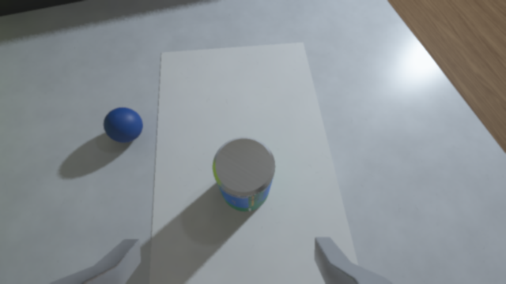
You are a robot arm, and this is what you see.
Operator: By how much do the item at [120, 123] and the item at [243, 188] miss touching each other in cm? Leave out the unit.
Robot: 15
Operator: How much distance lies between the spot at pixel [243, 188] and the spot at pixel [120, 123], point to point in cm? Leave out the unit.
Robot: 23
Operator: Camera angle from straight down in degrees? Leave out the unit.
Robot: 24
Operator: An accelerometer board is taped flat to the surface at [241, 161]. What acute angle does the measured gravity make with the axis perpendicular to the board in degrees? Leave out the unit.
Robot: 0
